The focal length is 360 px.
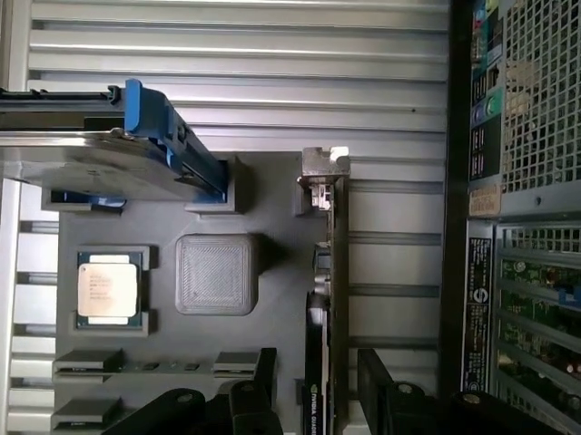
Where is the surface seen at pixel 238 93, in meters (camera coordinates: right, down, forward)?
(-0.040, -0.100, 0.277)

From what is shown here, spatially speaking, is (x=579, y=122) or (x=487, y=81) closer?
(x=579, y=122)

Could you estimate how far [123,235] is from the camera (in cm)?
26.8

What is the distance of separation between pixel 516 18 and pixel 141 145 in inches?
8.60

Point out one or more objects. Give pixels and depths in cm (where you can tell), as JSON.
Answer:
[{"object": "silvery bracket", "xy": [324, 172], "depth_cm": 14.6}, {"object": "gpu", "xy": [339, 271]}]

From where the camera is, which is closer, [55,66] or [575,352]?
[575,352]

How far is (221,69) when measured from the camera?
27.8 centimetres

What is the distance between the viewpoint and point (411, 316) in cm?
27.0

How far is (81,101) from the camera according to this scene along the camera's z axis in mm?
117

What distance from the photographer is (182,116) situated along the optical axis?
0.910ft

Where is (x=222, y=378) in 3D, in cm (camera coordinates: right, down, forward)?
(-4.5, 10.7, 24.2)

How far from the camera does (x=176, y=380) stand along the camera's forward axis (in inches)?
9.53

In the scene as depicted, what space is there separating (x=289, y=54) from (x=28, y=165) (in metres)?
0.199

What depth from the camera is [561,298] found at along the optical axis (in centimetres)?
18.1

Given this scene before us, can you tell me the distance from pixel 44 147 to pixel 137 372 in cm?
17.5

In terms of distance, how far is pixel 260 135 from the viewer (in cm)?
27.6

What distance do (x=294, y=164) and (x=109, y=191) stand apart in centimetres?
12.8

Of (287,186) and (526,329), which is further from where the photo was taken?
(287,186)
